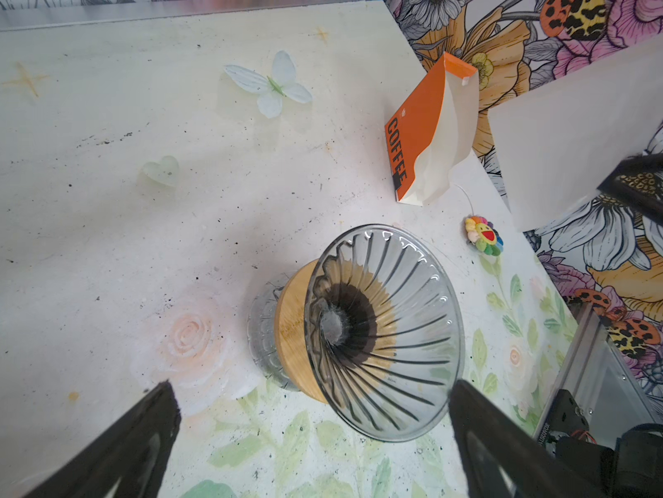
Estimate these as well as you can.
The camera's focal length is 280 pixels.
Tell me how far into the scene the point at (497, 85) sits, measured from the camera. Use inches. about 21.5 inches
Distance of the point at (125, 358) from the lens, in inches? about 9.0 inches
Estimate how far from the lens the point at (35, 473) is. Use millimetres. about 191 millimetres
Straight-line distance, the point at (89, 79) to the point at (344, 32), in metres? about 0.381 metres
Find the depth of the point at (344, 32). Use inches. about 18.3 inches
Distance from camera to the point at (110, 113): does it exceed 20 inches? no
